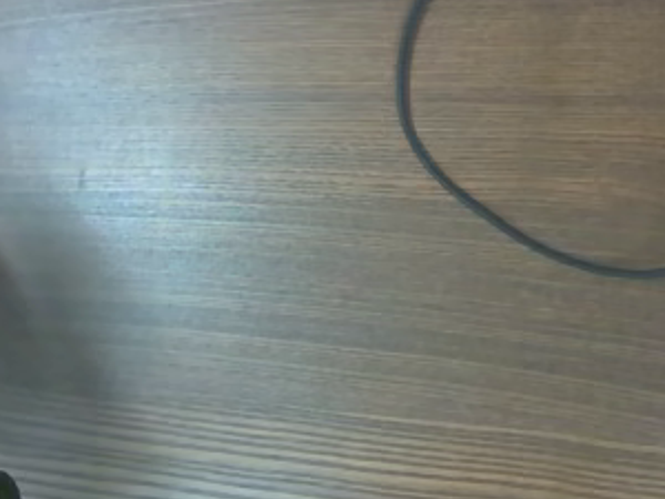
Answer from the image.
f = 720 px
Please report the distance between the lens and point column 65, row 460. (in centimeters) 45.2 cm
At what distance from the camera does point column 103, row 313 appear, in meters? 0.444 m
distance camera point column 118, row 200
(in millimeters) 441 mm
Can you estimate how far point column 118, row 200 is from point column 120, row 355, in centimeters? 9.4 cm
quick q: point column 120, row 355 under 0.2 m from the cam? no
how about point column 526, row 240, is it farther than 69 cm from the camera no
